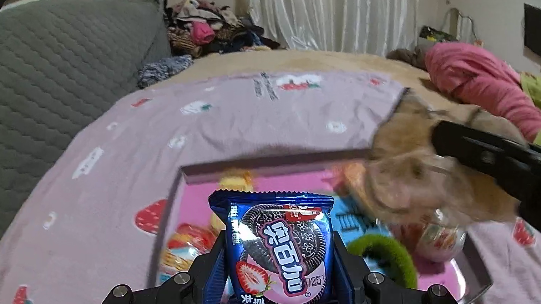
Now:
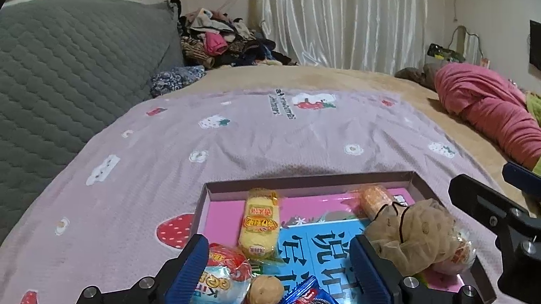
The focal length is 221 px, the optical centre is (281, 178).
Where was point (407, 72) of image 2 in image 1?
[398, 54]
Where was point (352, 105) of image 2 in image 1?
[338, 85]
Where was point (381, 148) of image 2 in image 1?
[365, 125]
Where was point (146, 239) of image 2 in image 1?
[125, 227]
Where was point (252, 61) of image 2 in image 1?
[240, 47]
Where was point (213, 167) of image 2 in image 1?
[192, 151]
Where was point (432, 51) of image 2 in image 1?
[425, 33]
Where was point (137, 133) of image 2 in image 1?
[122, 124]
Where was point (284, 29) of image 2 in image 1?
[273, 15]
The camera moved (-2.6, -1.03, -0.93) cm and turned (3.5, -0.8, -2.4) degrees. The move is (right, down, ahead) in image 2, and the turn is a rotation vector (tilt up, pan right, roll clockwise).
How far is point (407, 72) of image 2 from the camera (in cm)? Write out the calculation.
In image 1: (398, 54)
Lens distortion: too large to triangulate
Estimated depth ≈ 131.4 cm
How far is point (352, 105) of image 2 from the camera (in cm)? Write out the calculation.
In image 1: (338, 85)
Lens distortion: too large to triangulate
Estimated depth ≈ 59.2 cm
